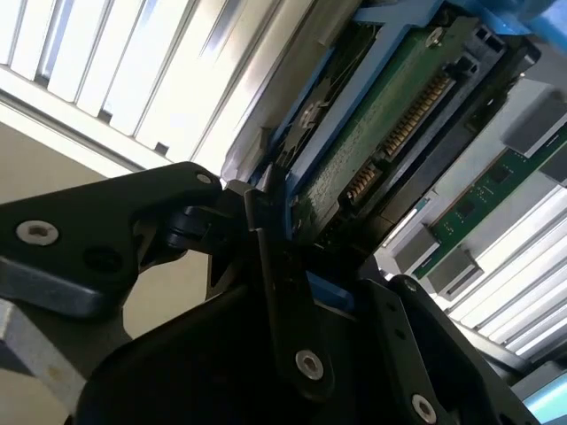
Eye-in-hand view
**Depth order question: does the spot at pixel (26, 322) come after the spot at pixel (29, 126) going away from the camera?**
No.

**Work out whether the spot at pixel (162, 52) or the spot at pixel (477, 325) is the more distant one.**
spot at pixel (477, 325)

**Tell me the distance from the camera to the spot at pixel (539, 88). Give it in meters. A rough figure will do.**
0.21

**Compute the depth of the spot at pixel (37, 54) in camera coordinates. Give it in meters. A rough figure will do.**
0.22

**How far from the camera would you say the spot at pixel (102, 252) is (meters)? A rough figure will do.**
0.07

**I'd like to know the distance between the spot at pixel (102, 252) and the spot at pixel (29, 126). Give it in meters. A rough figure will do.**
0.23

